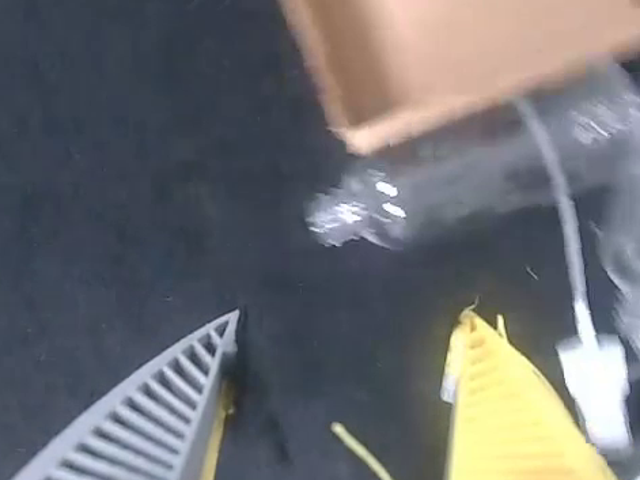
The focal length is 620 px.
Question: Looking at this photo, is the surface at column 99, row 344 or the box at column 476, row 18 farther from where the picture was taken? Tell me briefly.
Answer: It's the surface at column 99, row 344.

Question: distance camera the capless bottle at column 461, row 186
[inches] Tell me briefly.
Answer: About 9.5 inches.

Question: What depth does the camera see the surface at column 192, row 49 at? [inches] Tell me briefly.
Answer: Its depth is about 9.6 inches.

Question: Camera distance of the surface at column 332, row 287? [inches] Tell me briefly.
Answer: 10.1 inches from the camera.

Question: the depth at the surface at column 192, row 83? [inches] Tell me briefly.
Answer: 9.7 inches from the camera.

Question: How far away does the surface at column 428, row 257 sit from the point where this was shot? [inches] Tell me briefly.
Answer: The surface at column 428, row 257 sits about 9.9 inches away.

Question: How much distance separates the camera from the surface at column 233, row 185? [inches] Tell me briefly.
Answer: I'd say 9.9 inches.

